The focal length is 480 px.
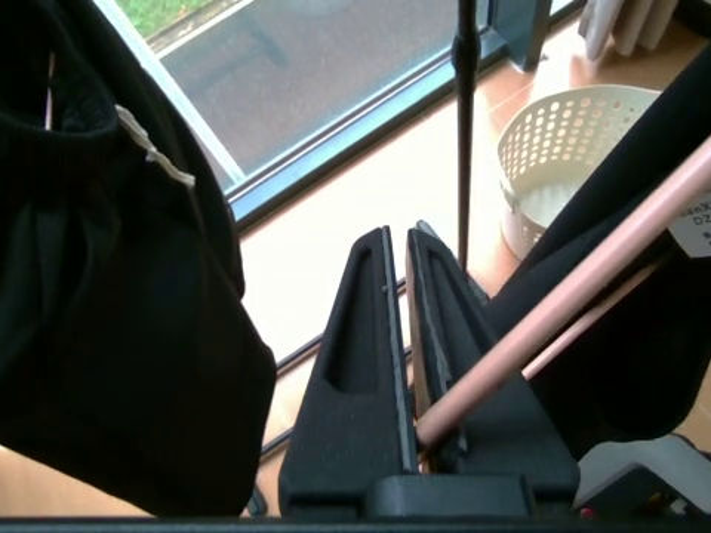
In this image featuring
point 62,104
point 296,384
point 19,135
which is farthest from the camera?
point 296,384

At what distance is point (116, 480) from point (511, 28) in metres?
1.529

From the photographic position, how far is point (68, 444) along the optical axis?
0.961ft

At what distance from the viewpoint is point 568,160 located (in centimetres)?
127.2

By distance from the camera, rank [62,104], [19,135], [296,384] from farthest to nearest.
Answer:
1. [296,384]
2. [62,104]
3. [19,135]

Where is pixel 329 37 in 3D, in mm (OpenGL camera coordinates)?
(-67, 600, -1261)

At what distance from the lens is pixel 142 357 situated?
0.356m

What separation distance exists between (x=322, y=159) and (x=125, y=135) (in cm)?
108.5

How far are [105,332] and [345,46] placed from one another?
3.890 feet

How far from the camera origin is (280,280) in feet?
4.642

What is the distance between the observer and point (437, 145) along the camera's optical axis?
58.42 inches

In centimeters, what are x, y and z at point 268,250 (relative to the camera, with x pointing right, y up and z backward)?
(-26.0, 4.8, -146.2)

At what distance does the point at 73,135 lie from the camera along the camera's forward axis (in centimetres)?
31.0

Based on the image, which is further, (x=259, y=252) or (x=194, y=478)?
(x=259, y=252)

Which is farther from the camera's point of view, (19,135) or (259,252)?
(259,252)

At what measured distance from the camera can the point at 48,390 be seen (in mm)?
276

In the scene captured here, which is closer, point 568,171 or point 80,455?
point 80,455

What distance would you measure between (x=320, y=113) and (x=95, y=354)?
1.262 m

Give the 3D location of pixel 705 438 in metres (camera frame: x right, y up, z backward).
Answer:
(0.769, -0.379, -1.036)

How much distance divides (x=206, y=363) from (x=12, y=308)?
0.195m

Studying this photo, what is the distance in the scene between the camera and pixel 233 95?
1243mm

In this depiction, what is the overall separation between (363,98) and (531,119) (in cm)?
56.1

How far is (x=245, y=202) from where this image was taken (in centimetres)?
148.2
